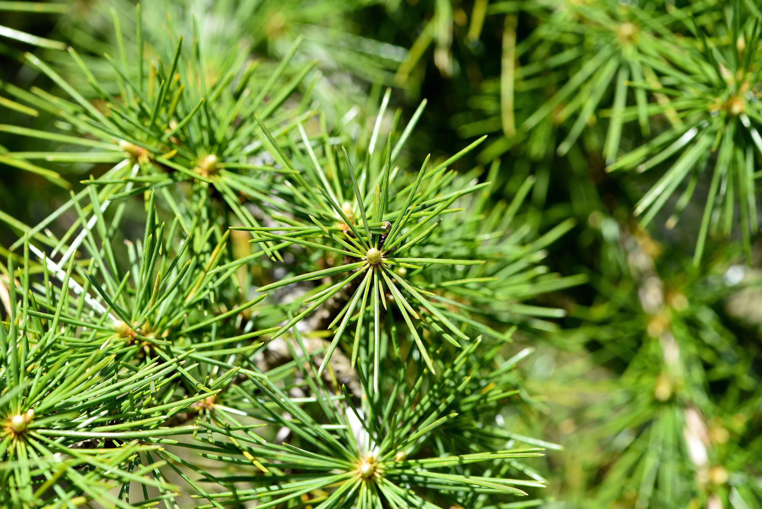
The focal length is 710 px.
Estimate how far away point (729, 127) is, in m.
0.203
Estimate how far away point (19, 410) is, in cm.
14.7
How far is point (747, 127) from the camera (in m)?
0.204
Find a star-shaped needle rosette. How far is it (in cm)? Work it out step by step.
Pixel: (376, 263)
Endpoints: (373, 385), (387, 152)
Apparent size = sqrt((387 - 373)^2 + (385 - 152)^2) = 233 px
True size ≈ 5.2 cm
Distance from the camera = focal length * true size / apparent size = 710 * 5.2 / 233 = 15.8 cm
